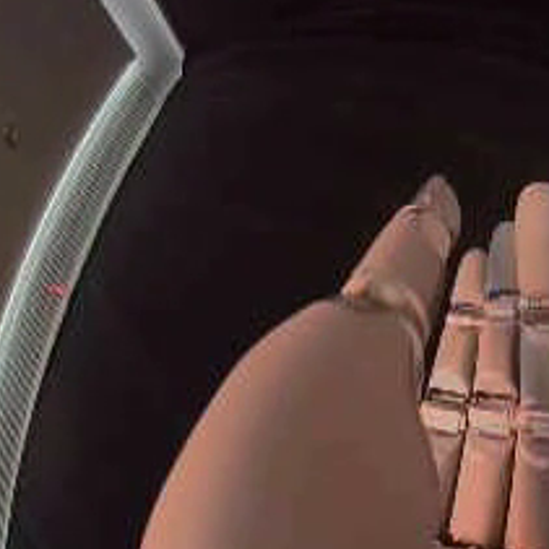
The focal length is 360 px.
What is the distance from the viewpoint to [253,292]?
1.016 meters

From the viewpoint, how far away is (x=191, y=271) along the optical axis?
1.189 m

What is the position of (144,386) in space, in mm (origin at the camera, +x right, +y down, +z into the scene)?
(-428, 271, 1096)

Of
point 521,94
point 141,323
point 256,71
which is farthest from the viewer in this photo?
point 256,71

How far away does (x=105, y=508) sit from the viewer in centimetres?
100.9

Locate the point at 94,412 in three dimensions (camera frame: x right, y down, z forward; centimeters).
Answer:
(-66.9, 36.6, 118.4)

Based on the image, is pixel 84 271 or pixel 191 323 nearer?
pixel 191 323

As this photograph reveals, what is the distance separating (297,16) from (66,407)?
171.8 cm

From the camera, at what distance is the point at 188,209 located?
52.91 inches

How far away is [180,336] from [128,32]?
1.525 meters

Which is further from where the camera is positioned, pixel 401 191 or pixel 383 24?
pixel 383 24

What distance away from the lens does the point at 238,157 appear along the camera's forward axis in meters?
1.332

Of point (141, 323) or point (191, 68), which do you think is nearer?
point (141, 323)

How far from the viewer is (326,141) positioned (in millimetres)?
1137

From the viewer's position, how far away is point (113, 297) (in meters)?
1.373

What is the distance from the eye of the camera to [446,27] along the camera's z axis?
1130 mm

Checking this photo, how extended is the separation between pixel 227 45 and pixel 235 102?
22.00 inches

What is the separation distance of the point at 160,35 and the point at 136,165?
0.692 meters

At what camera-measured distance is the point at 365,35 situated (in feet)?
4.358

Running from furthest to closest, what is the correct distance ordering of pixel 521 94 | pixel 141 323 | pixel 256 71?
pixel 256 71
pixel 141 323
pixel 521 94

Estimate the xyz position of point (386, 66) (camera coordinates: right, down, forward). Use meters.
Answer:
(0.372, -0.623, 1.174)

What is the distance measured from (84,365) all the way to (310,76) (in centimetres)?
125.9

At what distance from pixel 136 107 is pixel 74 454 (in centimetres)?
139.4
